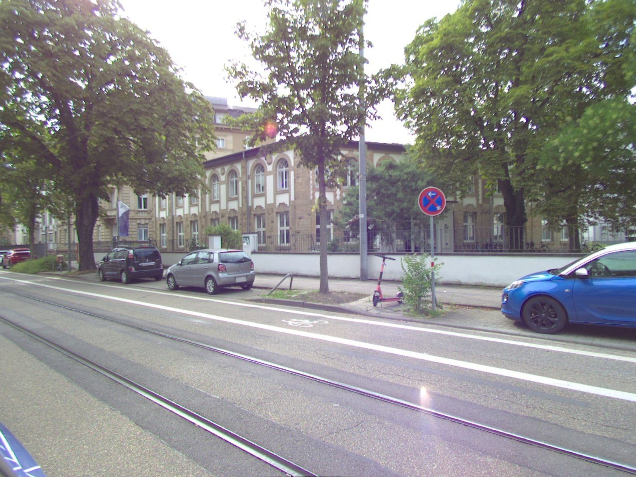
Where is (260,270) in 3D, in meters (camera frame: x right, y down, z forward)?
(-2.68, 1.47, 18.55)

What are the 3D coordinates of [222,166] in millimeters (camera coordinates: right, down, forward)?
(-7516, -5470, 30912)

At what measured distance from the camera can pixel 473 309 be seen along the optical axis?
8879 millimetres

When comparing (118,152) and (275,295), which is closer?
(275,295)

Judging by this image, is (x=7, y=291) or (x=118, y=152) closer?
(x=7, y=291)

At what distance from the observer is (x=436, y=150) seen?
20843mm

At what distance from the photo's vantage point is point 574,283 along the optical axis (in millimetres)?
6295

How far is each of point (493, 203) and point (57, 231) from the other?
59249 millimetres

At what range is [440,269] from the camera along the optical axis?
41.7 ft

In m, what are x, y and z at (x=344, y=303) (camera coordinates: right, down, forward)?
(0.65, 1.56, 9.88)

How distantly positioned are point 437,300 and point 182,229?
30.0m

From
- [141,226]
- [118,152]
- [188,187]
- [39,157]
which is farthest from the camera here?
[141,226]

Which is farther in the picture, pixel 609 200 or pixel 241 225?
pixel 241 225

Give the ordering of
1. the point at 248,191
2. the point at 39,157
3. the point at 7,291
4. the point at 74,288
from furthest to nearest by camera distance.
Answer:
the point at 248,191, the point at 39,157, the point at 74,288, the point at 7,291

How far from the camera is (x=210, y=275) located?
12817mm

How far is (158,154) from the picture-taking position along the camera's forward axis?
20.1 m

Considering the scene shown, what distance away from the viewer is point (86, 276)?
21436mm

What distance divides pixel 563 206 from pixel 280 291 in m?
12.7

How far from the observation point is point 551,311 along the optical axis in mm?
6507

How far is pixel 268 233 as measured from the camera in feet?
89.9

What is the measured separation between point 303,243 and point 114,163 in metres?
11.4

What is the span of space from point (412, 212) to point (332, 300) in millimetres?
10444

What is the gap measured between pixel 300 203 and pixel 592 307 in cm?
2000
